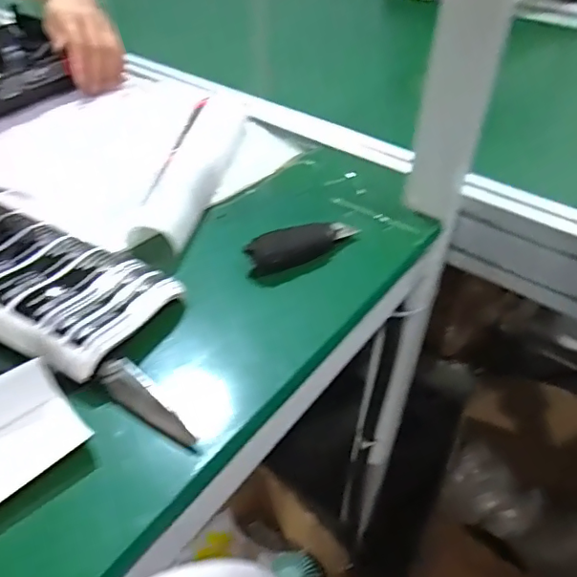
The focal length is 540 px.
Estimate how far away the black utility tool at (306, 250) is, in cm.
42.2
